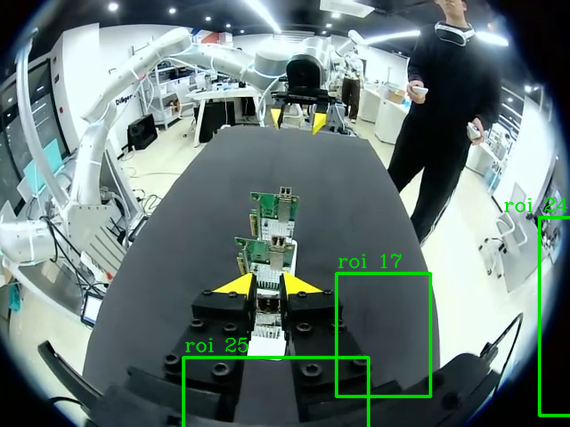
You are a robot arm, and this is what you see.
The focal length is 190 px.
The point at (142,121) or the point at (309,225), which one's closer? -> The point at (309,225).
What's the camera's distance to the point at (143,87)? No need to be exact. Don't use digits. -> Two thousand four hundred sixty-nine millimetres.
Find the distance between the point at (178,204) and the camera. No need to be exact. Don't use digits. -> Four hundred forty-nine millimetres.
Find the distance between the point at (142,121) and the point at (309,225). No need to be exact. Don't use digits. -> Three thousand three hundred fifty-five millimetres.
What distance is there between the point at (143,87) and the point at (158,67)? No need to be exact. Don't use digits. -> Five hundred seventy-seven millimetres.
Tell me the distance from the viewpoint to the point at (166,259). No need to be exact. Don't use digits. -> Three hundred thirty-two millimetres.
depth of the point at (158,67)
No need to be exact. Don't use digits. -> Two thousand five hundred fifteen millimetres.
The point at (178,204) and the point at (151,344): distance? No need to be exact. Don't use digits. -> Three hundred forty-eight millimetres.
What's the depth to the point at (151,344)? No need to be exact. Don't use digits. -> Two hundred three millimetres.
